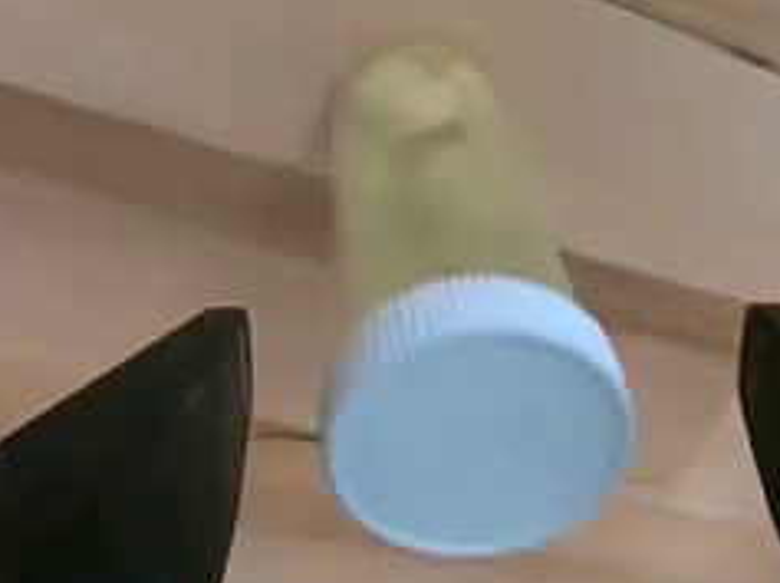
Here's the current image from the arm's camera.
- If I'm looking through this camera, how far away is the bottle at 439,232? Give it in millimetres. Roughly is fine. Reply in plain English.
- The bottle at 439,232 sits 100 millimetres from the camera.
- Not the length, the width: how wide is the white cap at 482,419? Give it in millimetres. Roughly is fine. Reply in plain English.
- In reality, the white cap at 482,419 is 26 millimetres wide.
